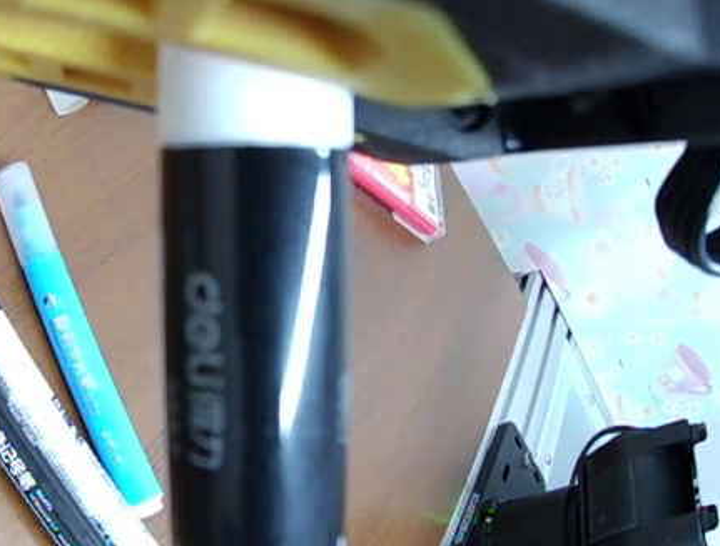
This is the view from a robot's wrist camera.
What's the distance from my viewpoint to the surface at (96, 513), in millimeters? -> Approximately 208 millimeters
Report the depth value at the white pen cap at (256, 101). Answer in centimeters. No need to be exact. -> Approximately 5 centimeters
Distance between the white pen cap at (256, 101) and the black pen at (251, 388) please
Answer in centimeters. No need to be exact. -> Approximately 2 centimeters
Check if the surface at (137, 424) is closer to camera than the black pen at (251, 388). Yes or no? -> No
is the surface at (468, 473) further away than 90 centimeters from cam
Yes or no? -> No
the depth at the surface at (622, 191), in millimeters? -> Approximately 596 millimeters
